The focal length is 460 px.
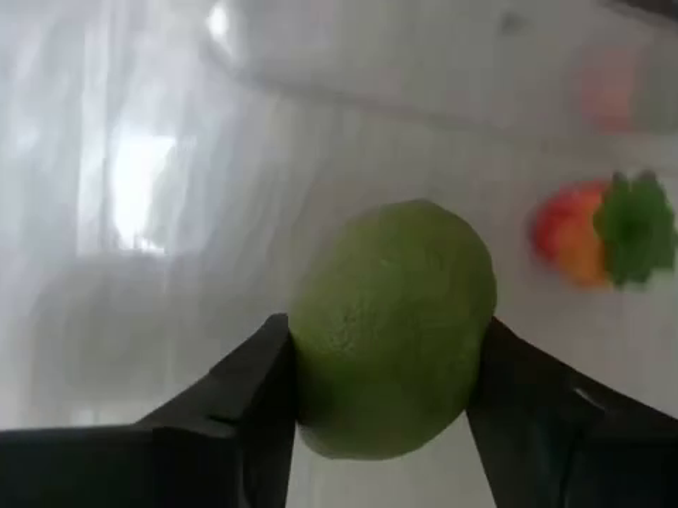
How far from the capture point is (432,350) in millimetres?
85

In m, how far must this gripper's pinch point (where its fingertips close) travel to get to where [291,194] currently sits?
0.050

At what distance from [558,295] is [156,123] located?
0.136 meters

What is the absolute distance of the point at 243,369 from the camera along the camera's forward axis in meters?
0.076

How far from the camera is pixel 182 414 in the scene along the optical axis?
6.1 centimetres

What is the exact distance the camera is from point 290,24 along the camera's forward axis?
127mm

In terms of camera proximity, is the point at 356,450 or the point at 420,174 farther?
the point at 420,174

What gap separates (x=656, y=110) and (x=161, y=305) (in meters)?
0.170

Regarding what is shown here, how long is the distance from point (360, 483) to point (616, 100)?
0.149m

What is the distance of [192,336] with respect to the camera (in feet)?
0.438

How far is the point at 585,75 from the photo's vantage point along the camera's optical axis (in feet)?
0.477

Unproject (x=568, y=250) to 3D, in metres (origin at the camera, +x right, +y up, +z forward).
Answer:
(0.068, 0.001, 0.135)

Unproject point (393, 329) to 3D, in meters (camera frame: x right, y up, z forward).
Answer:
(0.010, -0.014, 0.085)

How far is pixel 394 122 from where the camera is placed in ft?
0.444

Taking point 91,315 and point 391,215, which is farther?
point 91,315

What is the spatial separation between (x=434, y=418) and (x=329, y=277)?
34 millimetres

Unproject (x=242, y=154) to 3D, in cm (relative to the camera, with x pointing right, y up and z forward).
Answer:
(-2.7, 2.8, 12.9)

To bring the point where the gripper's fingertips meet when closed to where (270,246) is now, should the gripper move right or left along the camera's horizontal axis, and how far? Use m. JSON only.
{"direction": "left", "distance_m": 0.030}

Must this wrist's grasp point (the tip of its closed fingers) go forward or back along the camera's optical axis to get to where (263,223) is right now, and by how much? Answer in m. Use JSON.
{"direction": "forward", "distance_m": 0.022}

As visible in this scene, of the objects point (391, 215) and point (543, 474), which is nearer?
point (543, 474)

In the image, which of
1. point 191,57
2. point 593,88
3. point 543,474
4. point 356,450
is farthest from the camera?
point 593,88

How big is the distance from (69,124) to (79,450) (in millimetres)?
113

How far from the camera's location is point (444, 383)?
0.281 ft

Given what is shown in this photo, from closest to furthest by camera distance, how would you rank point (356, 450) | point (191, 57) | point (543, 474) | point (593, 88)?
point (543, 474)
point (356, 450)
point (191, 57)
point (593, 88)

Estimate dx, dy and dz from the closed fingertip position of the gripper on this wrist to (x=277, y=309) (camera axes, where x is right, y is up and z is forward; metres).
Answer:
(-0.028, 0.004, 0.026)

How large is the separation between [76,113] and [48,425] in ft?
0.293

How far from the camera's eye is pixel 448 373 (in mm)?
85
